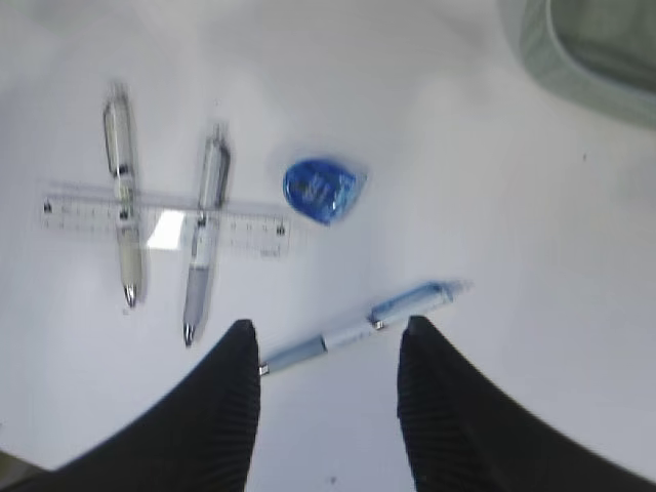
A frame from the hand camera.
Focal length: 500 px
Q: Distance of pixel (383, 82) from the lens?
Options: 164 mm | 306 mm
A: 306 mm
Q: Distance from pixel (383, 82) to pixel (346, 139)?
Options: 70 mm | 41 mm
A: 41 mm
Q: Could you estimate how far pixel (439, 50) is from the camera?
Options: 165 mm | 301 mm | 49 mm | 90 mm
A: 301 mm
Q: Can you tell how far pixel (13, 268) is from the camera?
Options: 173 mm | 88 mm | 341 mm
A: 341 mm
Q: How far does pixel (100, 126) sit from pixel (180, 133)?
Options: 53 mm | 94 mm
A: 53 mm
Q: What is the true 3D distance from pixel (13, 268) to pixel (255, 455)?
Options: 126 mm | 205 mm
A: 205 mm
